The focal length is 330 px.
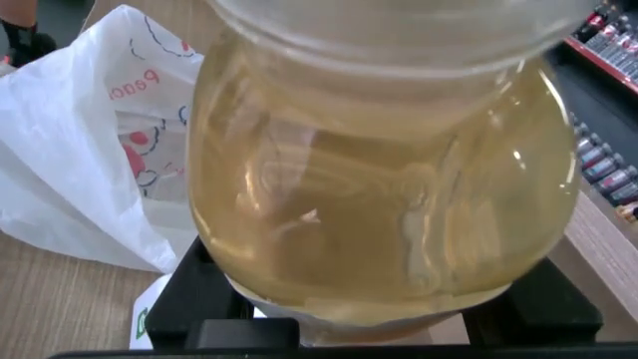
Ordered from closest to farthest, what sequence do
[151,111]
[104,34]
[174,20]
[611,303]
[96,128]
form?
[611,303], [96,128], [104,34], [151,111], [174,20]

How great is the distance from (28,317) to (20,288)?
0.070ft

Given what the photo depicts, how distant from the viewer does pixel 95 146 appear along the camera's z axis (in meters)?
0.237

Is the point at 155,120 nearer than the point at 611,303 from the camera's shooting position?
No

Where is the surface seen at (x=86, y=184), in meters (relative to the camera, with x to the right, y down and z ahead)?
(-0.171, 0.006, 0.236)

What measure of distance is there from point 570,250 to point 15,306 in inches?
15.07

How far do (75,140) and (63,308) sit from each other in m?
0.120

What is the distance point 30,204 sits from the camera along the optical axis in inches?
8.99

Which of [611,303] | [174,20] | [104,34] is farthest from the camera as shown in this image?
[174,20]

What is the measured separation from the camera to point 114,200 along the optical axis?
23.6cm

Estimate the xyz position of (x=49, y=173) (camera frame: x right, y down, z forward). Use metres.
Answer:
(-0.199, -0.003, 0.237)

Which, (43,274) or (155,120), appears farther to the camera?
(155,120)

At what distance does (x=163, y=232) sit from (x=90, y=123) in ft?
0.369

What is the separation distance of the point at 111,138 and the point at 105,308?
0.129 meters

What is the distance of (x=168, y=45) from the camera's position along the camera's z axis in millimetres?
341

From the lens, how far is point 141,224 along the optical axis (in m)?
0.239

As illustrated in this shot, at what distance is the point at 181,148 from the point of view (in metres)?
0.376

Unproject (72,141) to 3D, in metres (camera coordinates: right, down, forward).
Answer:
(-0.180, -0.026, 0.234)

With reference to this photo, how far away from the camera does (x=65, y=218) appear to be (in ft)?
0.781

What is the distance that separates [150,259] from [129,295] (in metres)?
0.043

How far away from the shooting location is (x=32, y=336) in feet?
0.681

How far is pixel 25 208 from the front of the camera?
0.226 metres

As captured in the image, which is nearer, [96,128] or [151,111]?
[96,128]
